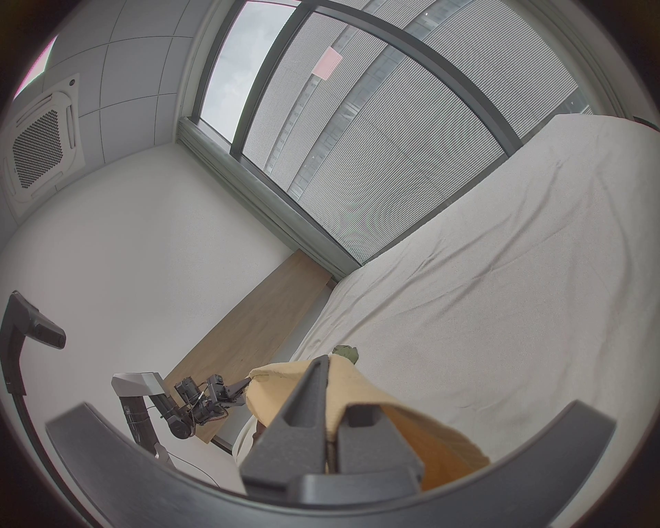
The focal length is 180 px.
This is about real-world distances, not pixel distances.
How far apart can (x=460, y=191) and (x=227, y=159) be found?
182.1cm

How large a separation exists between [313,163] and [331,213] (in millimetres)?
415

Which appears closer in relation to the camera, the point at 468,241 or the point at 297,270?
the point at 468,241

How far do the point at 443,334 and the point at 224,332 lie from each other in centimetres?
109.9

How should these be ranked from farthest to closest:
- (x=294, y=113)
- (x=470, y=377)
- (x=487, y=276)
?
1. (x=294, y=113)
2. (x=487, y=276)
3. (x=470, y=377)

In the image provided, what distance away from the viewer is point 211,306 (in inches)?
40.06

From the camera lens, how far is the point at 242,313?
1058 mm

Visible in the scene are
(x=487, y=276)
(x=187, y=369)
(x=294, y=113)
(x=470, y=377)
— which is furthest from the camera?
(x=294, y=113)

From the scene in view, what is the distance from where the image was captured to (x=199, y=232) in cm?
120.1

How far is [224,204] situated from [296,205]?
2.228 ft

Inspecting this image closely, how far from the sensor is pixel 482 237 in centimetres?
45.5

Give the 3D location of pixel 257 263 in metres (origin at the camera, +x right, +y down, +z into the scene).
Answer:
(-0.575, -0.004, 1.375)

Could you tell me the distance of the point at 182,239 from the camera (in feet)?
3.596

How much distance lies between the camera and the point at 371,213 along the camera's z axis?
125.9 cm

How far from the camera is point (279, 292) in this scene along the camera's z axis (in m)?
1.276

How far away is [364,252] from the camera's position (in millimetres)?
1457

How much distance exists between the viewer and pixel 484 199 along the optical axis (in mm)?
571

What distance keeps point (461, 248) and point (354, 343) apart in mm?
514

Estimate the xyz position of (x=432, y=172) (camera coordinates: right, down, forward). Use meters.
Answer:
(0.631, -0.561, 0.926)

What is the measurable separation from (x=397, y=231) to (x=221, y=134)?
1.973 m

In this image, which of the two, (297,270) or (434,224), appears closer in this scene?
(434,224)

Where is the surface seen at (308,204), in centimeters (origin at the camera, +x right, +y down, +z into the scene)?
(-17.4, -50.9, 146.4)

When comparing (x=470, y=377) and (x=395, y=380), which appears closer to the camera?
(x=470, y=377)
